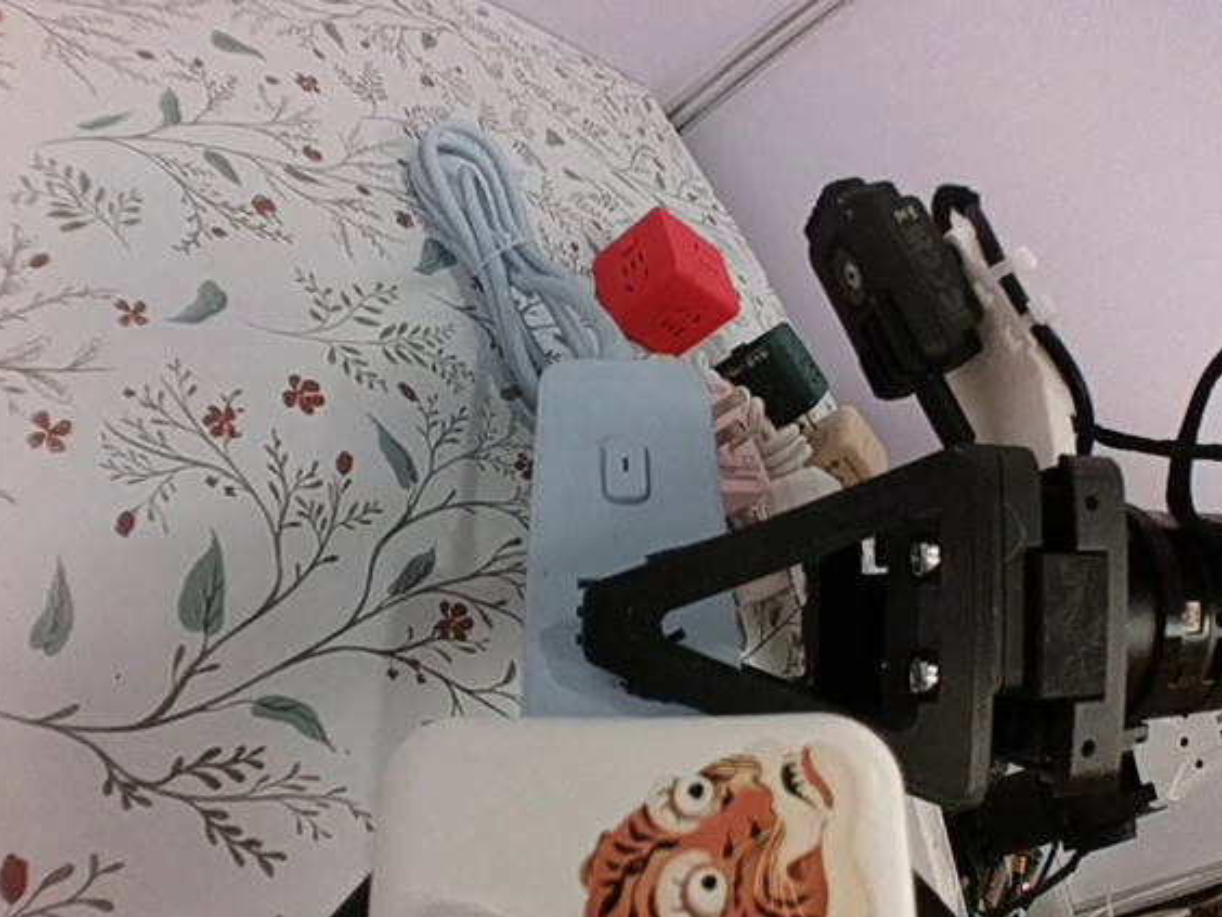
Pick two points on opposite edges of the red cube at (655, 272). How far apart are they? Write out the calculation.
Actual size ≈ 7.8 cm
Opposite edges: (625, 235), (707, 336)
Size in the image = sqrt((707 - 625)^2 + (336 - 235)^2) = 130 px
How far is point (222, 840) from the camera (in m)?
0.156
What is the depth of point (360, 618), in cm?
22.0
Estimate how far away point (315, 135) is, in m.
0.301
